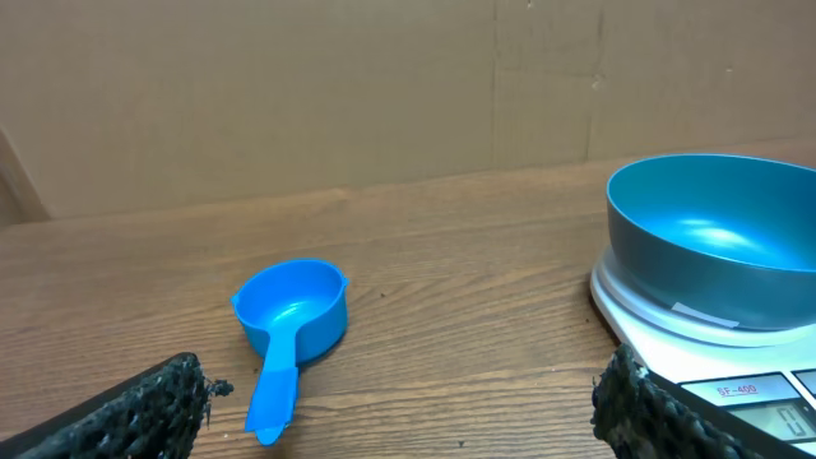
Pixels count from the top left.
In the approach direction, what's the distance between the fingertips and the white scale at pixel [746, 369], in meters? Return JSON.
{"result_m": 0.124}
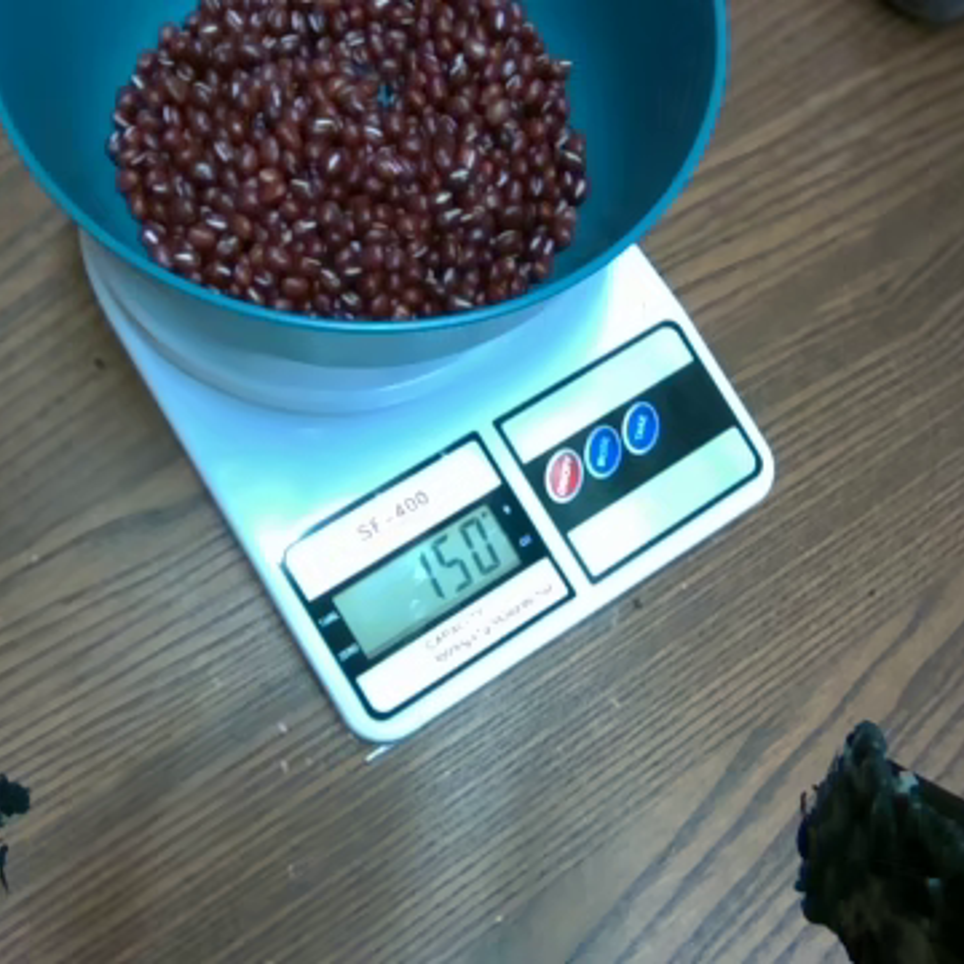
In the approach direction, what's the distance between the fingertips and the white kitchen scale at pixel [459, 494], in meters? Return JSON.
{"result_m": 0.153}
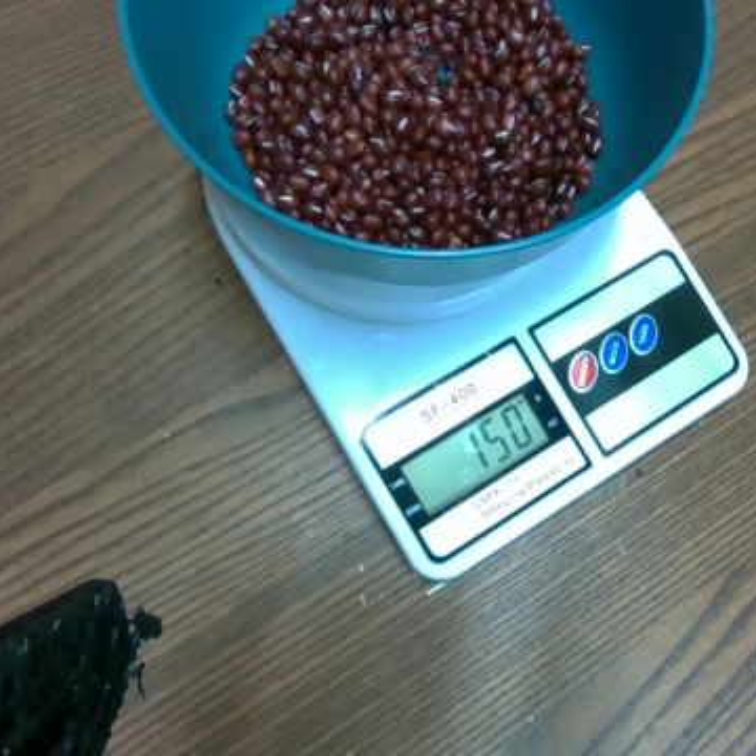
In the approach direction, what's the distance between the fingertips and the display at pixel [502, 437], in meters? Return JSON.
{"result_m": 0.143}
